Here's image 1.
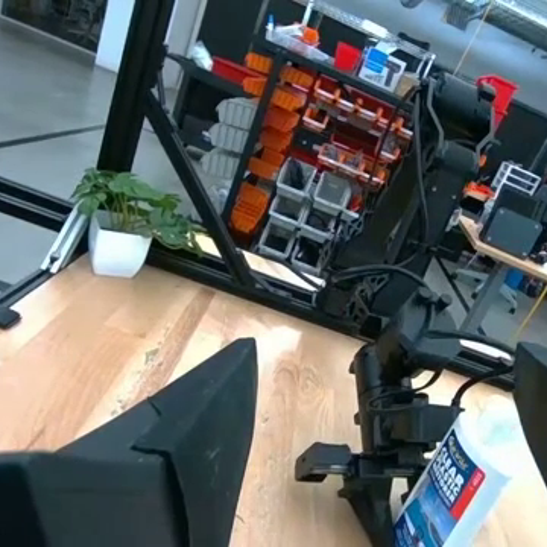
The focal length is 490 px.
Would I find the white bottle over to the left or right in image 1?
right
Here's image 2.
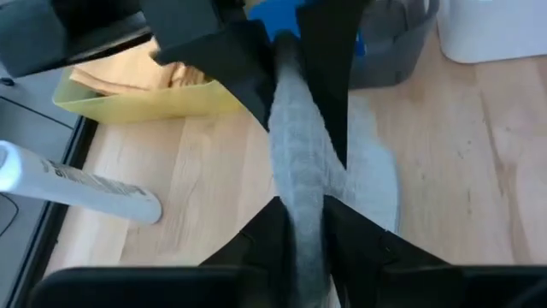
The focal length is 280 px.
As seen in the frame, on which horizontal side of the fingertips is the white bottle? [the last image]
left
